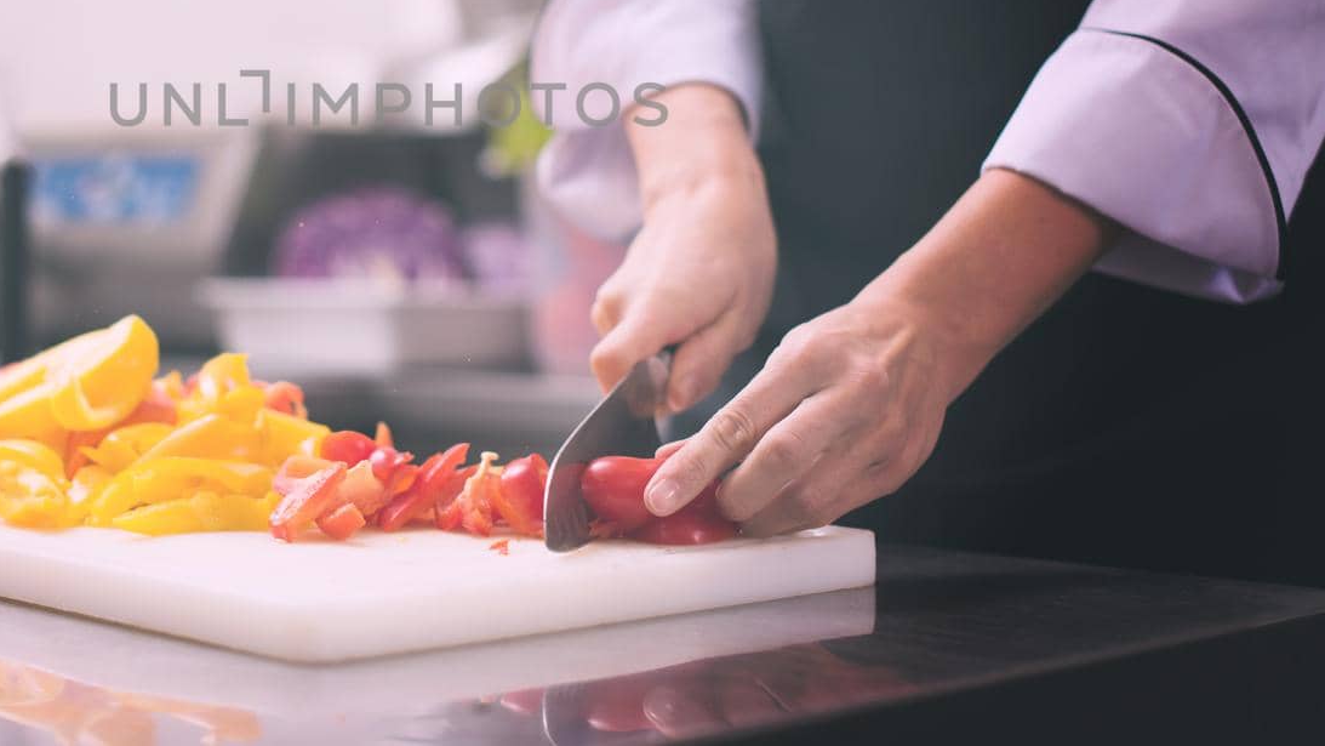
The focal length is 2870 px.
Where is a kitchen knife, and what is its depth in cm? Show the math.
Position in the image: (598, 442)
Opposite edges: (546, 545), (664, 351)
Size in the image = sqrt((664 - 546)**2 + (545 - 351)**2) = 227 px
Actual size ~ 8.9 cm
Distance = focal length * actual size / size in the image = 2870 * 8.9 / 227 = 112.5 cm
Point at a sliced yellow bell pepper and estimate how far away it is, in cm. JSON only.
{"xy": [57, 388], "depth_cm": 115.7}
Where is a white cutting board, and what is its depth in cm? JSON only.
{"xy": [277, 574], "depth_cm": 100.9}
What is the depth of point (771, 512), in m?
1.094
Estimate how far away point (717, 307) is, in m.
1.246
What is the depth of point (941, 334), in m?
1.141
